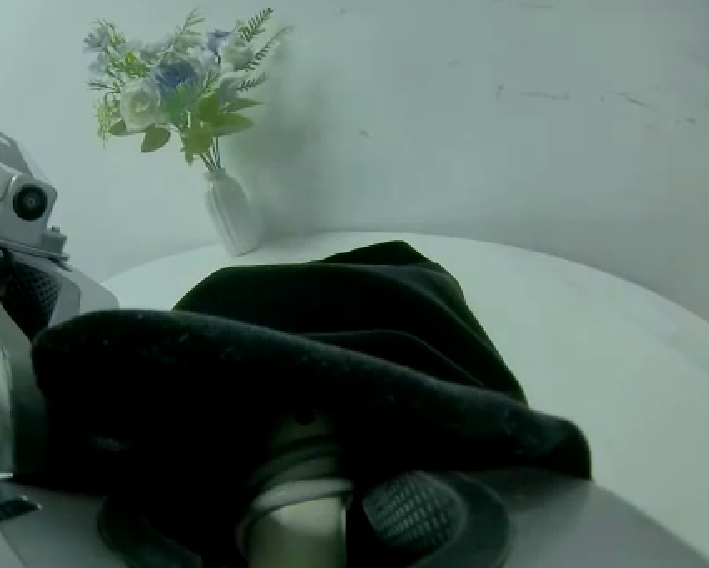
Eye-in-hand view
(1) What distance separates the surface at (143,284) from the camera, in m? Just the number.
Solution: 0.333
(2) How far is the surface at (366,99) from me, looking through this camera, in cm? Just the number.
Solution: 27.2
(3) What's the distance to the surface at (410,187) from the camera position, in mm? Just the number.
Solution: 326
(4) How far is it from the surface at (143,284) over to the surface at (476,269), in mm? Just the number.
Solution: 484
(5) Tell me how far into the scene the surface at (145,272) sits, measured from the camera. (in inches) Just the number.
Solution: 14.7
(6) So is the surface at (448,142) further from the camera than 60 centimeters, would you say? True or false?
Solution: false
